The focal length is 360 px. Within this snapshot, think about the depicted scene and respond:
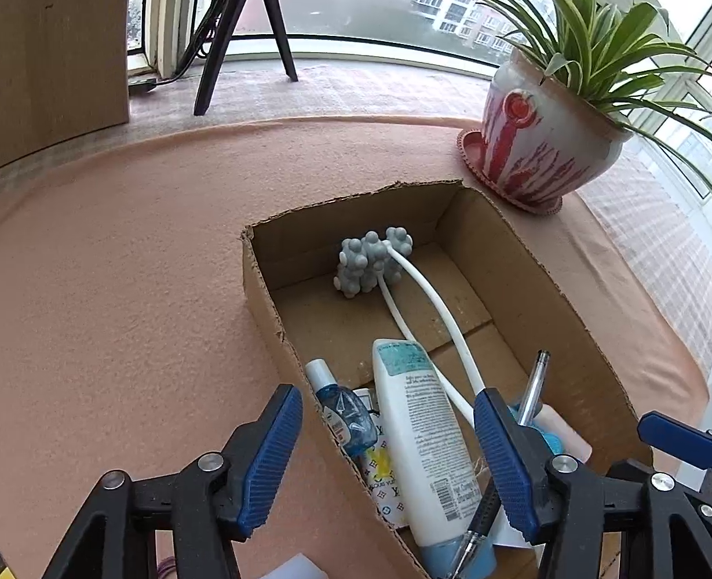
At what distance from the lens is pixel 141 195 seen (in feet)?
0.803

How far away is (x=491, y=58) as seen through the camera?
0.619 meters

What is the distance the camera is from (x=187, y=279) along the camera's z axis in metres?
0.220

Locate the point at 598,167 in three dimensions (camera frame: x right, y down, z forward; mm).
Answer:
(239, -125, 282)

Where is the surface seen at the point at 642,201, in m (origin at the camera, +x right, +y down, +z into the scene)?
(0.609, -0.196, 0.565)

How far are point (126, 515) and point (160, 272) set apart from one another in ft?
0.623

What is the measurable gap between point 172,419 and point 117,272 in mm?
109

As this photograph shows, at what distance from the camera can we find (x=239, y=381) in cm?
19.5

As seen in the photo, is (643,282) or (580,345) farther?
(643,282)

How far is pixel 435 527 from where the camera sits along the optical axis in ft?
0.457

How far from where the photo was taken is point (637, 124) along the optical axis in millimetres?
1017

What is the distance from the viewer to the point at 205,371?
0.631 ft

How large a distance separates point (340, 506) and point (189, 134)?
32.5 cm

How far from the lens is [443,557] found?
130 mm

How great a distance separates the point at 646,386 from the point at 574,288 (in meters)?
0.141

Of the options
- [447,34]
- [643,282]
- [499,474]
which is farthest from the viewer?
[447,34]

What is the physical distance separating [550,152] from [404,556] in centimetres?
33.5

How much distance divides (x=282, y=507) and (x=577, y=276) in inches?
13.88

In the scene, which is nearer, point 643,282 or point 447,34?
point 643,282

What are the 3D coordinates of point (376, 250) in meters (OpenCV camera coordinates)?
(0.012, -0.023, 0.206)

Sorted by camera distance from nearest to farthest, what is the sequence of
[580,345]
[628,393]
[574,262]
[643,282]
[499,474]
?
[499,474] → [580,345] → [628,393] → [574,262] → [643,282]

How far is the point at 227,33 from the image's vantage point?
0.907 feet

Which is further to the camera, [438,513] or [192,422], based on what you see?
[192,422]
